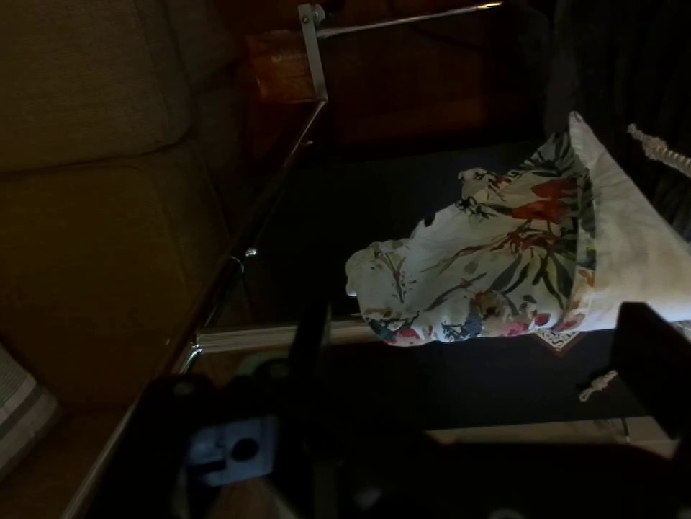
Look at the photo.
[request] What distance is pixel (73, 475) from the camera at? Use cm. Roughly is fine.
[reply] 96 cm
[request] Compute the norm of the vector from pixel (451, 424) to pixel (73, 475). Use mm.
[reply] 690 mm
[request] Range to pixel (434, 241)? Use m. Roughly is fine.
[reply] 0.48 m
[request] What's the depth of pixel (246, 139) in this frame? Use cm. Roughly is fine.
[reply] 117 cm
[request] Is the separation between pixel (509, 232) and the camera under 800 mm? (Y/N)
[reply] Y
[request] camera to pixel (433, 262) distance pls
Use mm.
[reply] 445 mm
